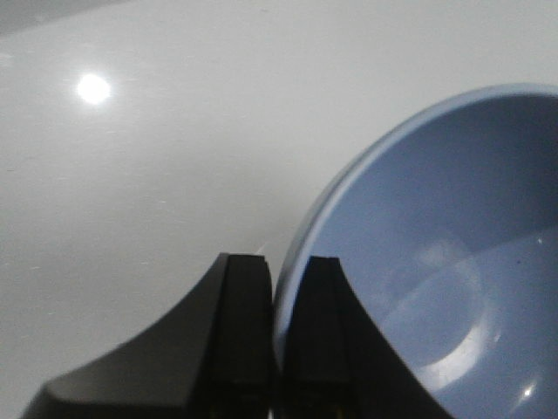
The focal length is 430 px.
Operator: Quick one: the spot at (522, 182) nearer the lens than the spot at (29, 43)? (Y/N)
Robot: Y
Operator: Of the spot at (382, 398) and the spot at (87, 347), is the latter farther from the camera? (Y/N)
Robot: Y
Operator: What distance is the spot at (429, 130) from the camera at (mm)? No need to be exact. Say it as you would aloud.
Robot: one hundred twenty-eight millimetres
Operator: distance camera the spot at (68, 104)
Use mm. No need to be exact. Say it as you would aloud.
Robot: two hundred eighty-six millimetres
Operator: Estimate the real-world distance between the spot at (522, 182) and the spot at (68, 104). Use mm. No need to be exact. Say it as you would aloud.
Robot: two hundred sixty-eight millimetres
